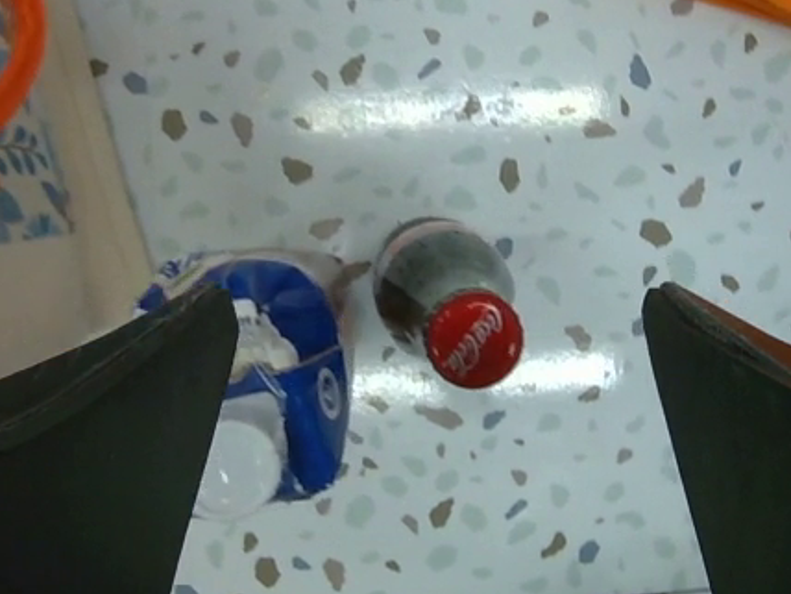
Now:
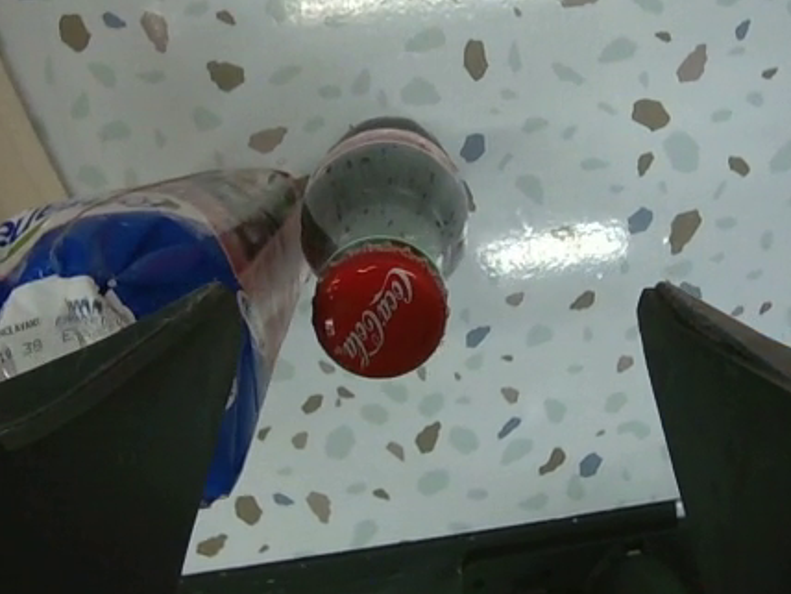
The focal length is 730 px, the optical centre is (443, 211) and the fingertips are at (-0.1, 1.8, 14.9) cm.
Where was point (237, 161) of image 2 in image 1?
[297, 244]
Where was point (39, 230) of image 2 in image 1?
[201, 268]
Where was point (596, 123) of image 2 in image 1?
[608, 236]
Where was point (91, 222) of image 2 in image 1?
[246, 264]
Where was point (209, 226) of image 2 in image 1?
[317, 280]
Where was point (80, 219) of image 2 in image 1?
[237, 261]
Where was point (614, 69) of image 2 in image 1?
[626, 192]
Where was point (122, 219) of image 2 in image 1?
[267, 264]
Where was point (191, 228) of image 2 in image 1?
[309, 278]
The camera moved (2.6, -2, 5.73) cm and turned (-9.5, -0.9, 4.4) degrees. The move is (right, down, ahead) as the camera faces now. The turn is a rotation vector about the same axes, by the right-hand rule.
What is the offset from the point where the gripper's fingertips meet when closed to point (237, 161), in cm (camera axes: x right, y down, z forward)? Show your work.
In image 1: (297, 244)
Lens distortion: small
With the camera's turn undone = (297, 244) rotated by (9.5, 0.9, -4.4) degrees = (307, 133)
Disparity in x = 307 − 237 = 70 px
Pixels from centre = 307 − 443 = -136 px
Depth = (focal length × move right − pixels from centre × move ahead) ÷ disparity = (730 × 2.6 − (-136) × 5.73) ÷ 70 = (1898 − (-779.28)) ÷ 70 = 2677.28 ÷ 70 = 38.2 cm
Right of the camera = (x − centre x) × depth ÷ focal length = (237 − 443) × 38.2 ÷ 730 = -10.8 cm
Down from the camera = (y − centre y) × depth ÷ focal length = (161 − 211) × 38.2 ÷ 730 = -2.6 cm
Offset = (right, down, depth) − fingertips = (-10.8, -2.6, 38.2) − (-0.1, 1.8, 14.9) = (-10.7, -4.4, 23.3) cm
If I closed now, would that point be between the fingertips? no
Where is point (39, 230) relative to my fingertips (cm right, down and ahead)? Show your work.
In image 1: (201, 268)
Lens distortion: small
With the camera's turn undone = (201, 268) rotated by (9.5, 0.9, -4.4) degrees = (214, 165)
Disparity in x = 214 − 39 = 175 px
Pixels from centre = 214 − 443 = -229 px
Depth = (focal length × move right − pixels from centre × move ahead) ÷ disparity = (730 × 2.6 − (-229) × 5.73) ÷ 175 = (1898 − (-1312.17)) ÷ 175 = 3210.17 ÷ 175 = 18.3 cm
Right of the camera = (x − centre x) × depth ÷ focal length = (39 − 443) × 18.3 ÷ 730 = -10.1 cm
Down from the camera = (y − centre y) × depth ÷ focal length = (230 − 211) × 18.3 ÷ 730 = 0.5 cm
Offset = (right, down, depth) − fingertips = (-10.1, 0.5, 18.3) − (-0.1, 1.8, 14.9) = (-10.0, -1.3, 3.4) cm
If I closed now, would that point be between the fingertips? no
